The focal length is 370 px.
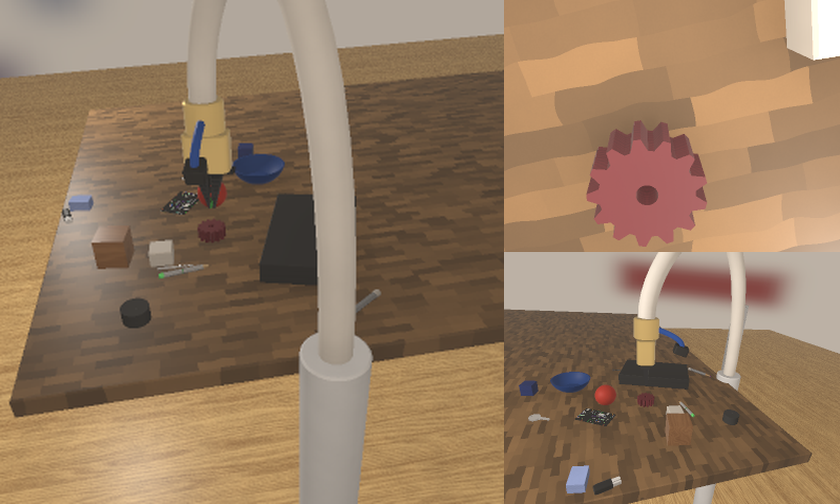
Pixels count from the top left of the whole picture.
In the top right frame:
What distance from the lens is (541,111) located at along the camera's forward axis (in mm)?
157

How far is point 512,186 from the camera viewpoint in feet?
0.56

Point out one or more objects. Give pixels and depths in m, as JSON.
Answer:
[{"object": "gear", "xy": [651, 170], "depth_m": 0.148}]

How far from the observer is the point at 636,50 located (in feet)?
0.49

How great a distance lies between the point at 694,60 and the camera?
0.15 metres

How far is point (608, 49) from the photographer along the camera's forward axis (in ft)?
0.49

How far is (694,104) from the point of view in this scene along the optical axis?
0.528ft
